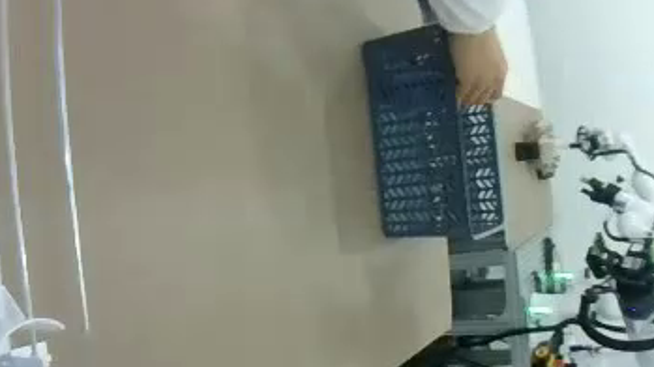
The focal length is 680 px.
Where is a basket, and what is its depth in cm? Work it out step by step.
Pixel: (435, 148)
Edges: (421, 29), (445, 234)
Apparent span = √((445 - 421)² + (234 - 29)²) = 206 px
Real span ≈ 27.6 cm
Depth = focal length · real span / apparent span = 680 · 27.6 / 206 = 91.1 cm
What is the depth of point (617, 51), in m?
3.710
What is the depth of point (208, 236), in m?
0.582
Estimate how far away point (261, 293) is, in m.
0.649
